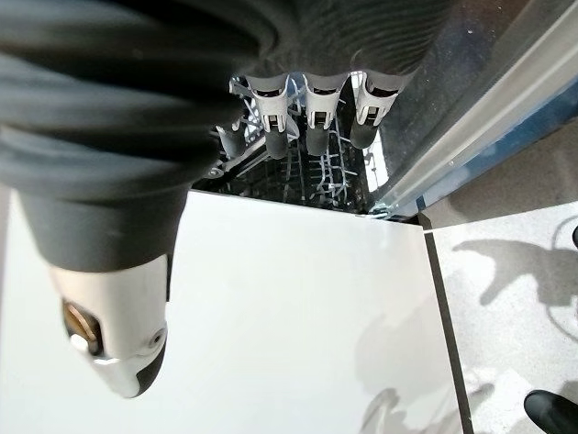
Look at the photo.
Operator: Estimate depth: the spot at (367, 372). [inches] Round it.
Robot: 17
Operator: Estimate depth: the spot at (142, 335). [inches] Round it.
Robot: 3
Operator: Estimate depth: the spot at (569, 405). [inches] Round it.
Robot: 19
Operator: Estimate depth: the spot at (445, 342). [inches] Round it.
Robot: 22
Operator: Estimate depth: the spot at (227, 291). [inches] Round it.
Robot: 13
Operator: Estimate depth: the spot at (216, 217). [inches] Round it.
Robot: 13
